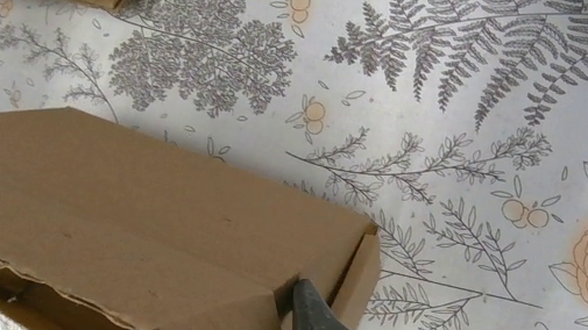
1. Is the gripper more to the left than the paper box at (x=135, y=246) is?
A: No B: Yes
A
2. How far off is the paper box at (x=135, y=246) from whoever took this picture?
A: 1.2 inches B: 2.6 inches C: 5.4 inches
C
